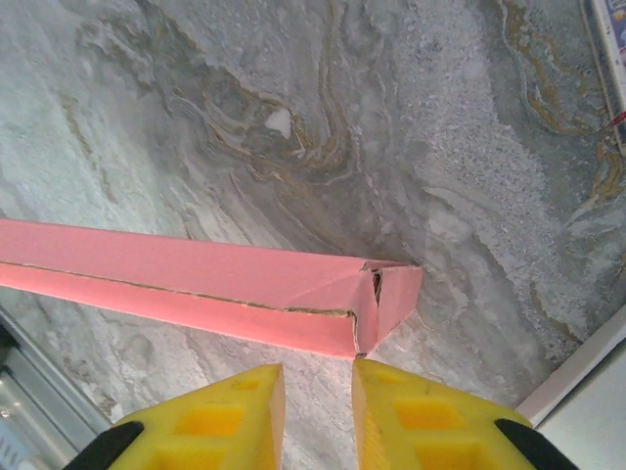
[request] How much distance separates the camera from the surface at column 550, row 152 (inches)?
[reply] 8.2
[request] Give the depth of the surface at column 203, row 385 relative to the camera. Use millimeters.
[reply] 293
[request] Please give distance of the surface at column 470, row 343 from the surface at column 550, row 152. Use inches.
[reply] 4.6
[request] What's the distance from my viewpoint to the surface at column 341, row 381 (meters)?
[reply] 0.253
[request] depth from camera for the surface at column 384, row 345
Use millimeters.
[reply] 243
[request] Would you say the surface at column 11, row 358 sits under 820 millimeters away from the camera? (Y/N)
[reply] Y
